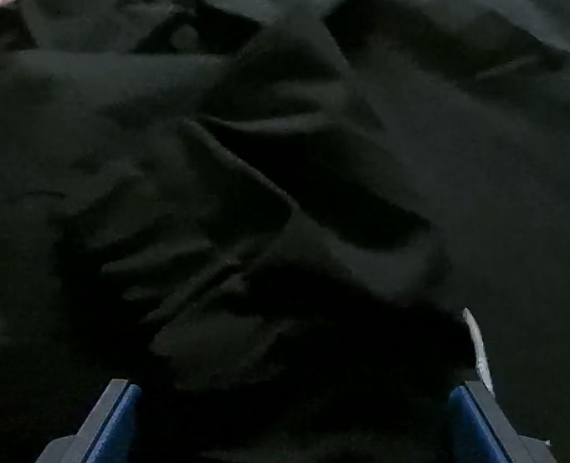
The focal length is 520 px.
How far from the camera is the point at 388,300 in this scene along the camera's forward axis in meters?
0.113

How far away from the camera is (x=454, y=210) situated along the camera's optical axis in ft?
0.511

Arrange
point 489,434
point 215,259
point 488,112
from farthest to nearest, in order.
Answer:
point 488,112 > point 215,259 > point 489,434

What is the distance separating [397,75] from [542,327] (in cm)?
10.2

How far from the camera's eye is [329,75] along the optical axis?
0.135 m

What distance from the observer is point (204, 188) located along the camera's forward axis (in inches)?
5.04

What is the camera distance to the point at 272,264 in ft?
0.382

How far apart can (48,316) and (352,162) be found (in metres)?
0.088

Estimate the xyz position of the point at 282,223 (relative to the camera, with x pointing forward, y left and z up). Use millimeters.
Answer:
(121, 1, 2)

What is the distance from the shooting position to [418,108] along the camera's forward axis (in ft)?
0.579

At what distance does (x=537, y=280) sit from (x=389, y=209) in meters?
0.057

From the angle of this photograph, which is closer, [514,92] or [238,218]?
[238,218]

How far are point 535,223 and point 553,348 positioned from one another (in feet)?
0.133

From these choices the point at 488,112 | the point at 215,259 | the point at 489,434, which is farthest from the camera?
the point at 488,112

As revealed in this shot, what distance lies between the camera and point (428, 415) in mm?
114

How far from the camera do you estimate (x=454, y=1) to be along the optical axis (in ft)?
0.620

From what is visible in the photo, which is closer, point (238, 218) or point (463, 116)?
point (238, 218)

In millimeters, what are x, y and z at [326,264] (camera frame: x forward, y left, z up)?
(114, -9, -7)

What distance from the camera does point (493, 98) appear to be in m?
0.175

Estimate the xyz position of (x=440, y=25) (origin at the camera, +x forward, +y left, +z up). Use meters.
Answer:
(0.186, -0.060, 0.080)

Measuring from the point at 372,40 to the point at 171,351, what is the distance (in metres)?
0.138

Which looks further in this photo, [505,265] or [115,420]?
[505,265]

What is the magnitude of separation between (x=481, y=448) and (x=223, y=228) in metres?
0.075
